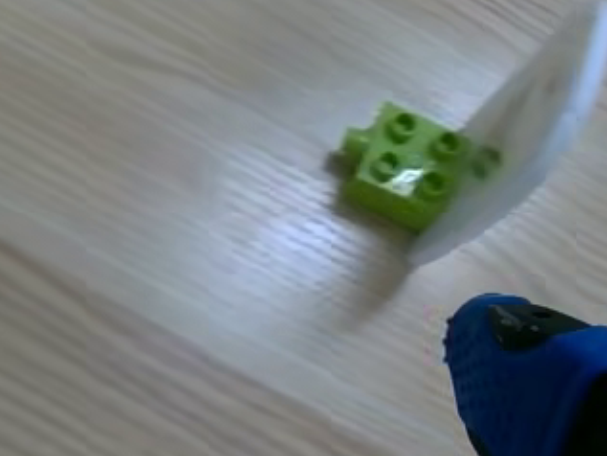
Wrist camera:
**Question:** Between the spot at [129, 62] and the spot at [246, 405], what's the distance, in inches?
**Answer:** 5.2 inches

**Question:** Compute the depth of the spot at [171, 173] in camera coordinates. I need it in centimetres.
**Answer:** 26.8 centimetres

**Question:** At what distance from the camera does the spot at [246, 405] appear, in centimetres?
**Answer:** 24.9 centimetres

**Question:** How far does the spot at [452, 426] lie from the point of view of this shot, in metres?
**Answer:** 0.266 metres

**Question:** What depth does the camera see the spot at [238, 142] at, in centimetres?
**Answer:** 27.8 centimetres

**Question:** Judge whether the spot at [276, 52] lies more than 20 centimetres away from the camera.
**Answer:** Yep

